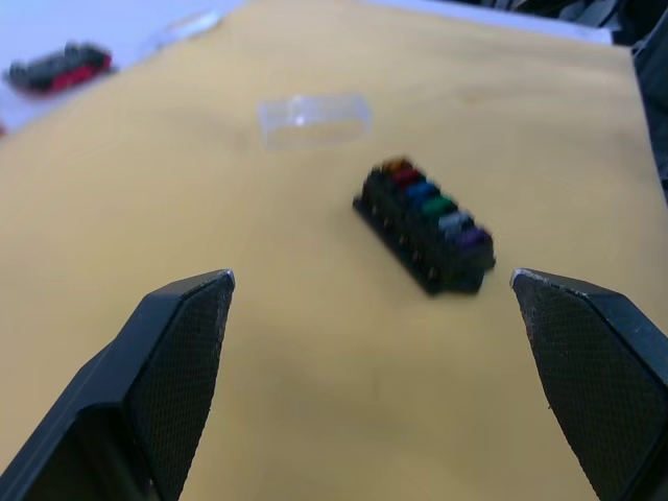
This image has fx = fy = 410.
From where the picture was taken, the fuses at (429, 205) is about 10.2 in away.
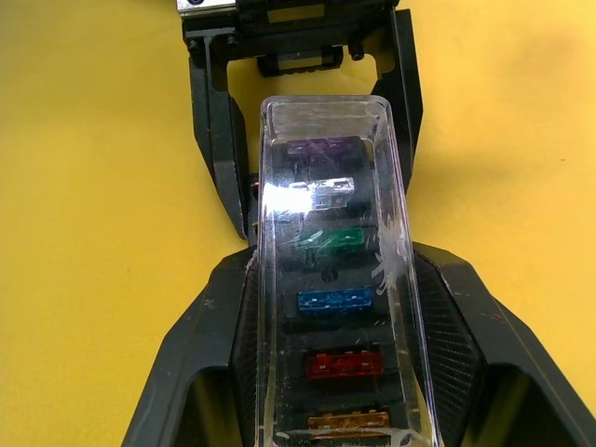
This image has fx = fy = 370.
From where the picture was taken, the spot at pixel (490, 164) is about 5.9 in away.
